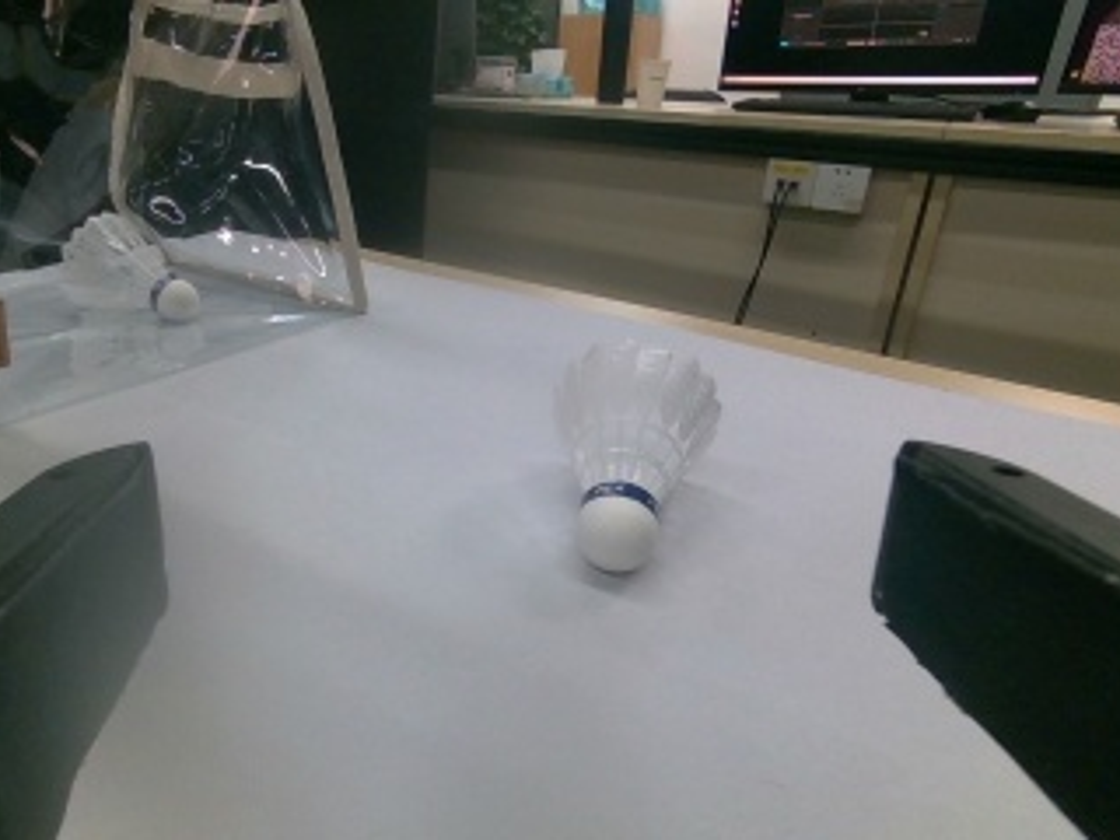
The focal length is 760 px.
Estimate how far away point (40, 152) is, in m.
0.34
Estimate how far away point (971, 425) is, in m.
0.36
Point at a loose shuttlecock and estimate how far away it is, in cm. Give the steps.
Pixel: (628, 435)
Opposite edges: (557, 419), (679, 480)
Apparent size = sqrt((679 - 557)^2 + (480 - 419)^2) = 136 px
Actual size: about 5.0 cm
Distance = focal length * actual size / apparent size = 760 * 5.0 / 136 = 27.9 cm
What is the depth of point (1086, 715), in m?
0.06
